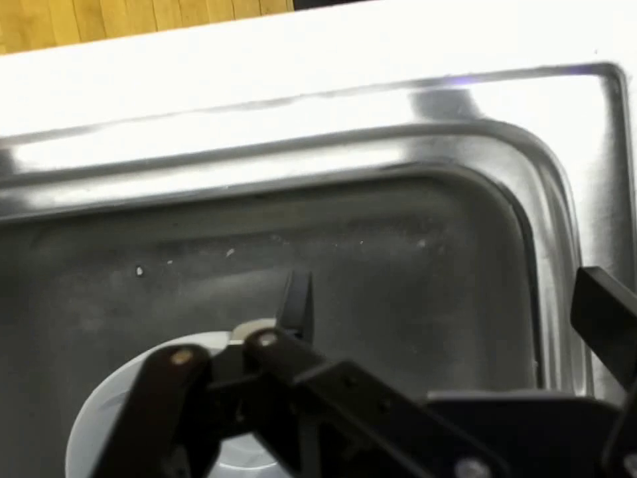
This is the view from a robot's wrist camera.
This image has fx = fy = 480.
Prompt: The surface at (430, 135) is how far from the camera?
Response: 9.3 in.

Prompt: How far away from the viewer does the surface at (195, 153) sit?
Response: 9.8 in.

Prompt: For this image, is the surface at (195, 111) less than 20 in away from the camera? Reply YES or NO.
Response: YES.

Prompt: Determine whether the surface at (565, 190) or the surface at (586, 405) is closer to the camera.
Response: The surface at (586, 405).

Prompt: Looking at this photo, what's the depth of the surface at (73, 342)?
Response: 14.3 in.

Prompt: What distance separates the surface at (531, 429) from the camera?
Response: 3.2 in.

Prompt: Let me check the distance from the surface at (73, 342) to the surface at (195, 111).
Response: 8.4 in.

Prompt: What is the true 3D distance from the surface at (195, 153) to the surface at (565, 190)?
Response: 7.3 in.

